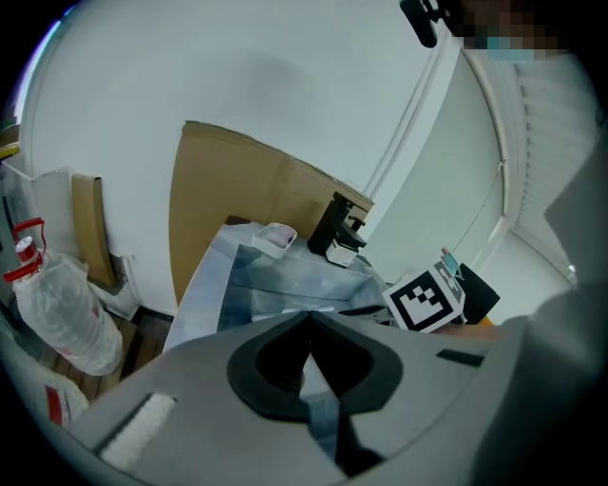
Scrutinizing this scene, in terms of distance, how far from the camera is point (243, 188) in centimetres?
35.5

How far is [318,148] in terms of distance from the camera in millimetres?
364

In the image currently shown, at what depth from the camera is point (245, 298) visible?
32.0 centimetres

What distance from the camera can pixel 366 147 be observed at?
0.386m

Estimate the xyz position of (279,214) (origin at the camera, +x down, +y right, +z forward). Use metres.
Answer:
(-0.080, -0.075, 0.412)

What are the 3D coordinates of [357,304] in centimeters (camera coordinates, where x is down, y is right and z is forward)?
(21.5, 18.0, 45.6)

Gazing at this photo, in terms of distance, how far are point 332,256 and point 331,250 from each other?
1.8 centimetres

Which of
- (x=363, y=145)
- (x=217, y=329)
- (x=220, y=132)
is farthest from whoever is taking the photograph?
(x=363, y=145)

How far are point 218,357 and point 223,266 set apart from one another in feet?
0.607

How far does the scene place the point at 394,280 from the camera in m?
1.123

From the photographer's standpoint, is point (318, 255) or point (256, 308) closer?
point (256, 308)

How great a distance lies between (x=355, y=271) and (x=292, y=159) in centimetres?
36.3

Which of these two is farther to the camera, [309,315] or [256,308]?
[256,308]

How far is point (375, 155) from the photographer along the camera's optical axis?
403mm

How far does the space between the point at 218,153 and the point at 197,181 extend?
9.7 centimetres

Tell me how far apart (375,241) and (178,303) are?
1.109m

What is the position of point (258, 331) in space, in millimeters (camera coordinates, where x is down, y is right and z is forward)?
(52, -27, 73)

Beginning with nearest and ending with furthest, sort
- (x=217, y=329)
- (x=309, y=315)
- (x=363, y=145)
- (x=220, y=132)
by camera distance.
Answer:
(x=309, y=315), (x=217, y=329), (x=220, y=132), (x=363, y=145)

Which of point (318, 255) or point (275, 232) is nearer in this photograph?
point (275, 232)

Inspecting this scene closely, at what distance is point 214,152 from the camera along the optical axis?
0.965 ft

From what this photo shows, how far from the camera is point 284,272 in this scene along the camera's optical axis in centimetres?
34.6

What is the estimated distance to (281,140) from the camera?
33.2 centimetres

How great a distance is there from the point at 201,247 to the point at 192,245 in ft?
0.113
